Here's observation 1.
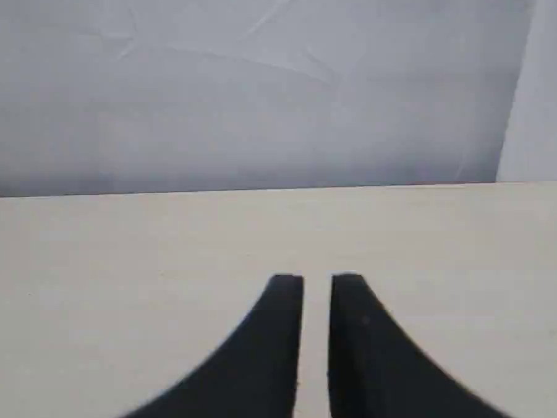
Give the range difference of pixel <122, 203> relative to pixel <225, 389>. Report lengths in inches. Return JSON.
{"result_in": 23}
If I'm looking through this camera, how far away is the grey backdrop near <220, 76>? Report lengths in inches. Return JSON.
{"result_in": 25}
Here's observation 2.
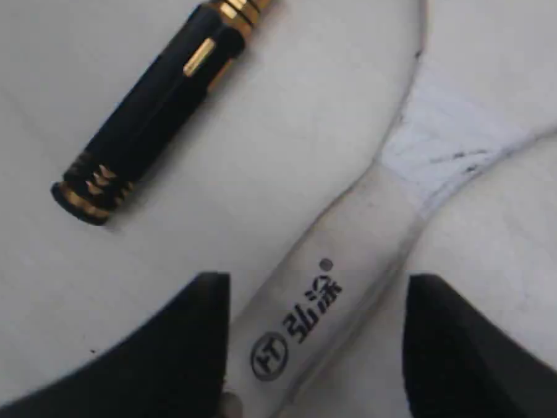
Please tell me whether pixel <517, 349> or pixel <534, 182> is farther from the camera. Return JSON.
{"result": "pixel <534, 182>"}
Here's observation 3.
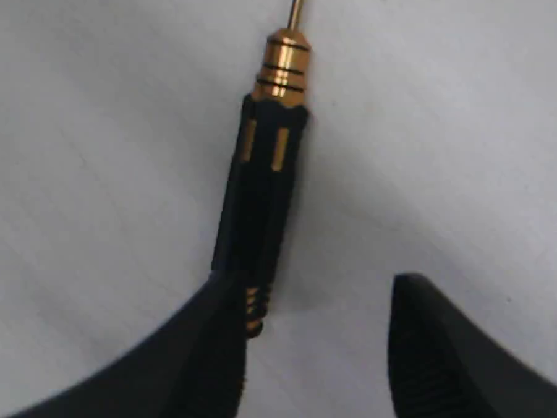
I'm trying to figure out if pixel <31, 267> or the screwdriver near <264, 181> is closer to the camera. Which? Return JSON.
{"result": "screwdriver near <264, 181>"}
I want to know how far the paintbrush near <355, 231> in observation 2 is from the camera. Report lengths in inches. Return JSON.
{"result_in": 6}
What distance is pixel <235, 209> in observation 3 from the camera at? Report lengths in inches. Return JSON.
{"result_in": 6}
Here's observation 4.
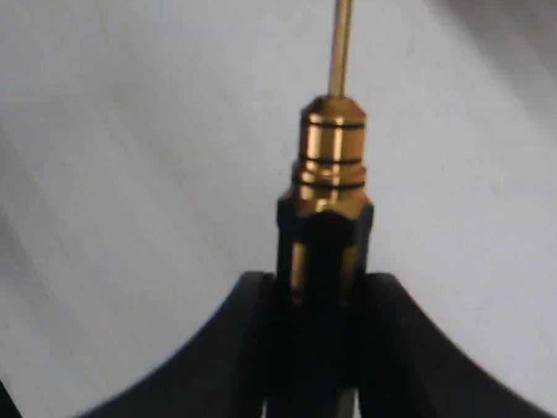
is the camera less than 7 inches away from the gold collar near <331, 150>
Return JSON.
{"result": true}
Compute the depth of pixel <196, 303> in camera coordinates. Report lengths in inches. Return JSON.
{"result_in": 12}
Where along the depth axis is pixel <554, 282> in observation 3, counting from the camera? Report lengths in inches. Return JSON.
{"result_in": 6}
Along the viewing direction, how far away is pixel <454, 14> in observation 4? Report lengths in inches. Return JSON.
{"result_in": 11}
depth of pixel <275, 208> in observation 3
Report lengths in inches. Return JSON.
{"result_in": 6}
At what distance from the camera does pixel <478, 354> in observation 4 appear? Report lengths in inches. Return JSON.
{"result_in": 11}
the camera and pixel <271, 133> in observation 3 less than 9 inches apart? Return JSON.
{"result": true}
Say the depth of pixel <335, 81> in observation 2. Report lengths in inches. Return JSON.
{"result_in": 6}
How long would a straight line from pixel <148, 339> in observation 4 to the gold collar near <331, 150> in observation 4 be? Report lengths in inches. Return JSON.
{"result_in": 10}
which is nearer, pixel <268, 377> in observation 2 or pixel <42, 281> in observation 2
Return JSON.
{"result": "pixel <268, 377> in observation 2"}
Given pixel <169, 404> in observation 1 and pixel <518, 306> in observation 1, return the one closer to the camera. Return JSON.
{"result": "pixel <169, 404> in observation 1"}
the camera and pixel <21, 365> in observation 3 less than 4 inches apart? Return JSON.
{"result": false}
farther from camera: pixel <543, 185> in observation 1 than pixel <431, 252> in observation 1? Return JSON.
{"result": true}
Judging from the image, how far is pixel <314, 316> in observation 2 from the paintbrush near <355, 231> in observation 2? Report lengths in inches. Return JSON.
{"result_in": 1}
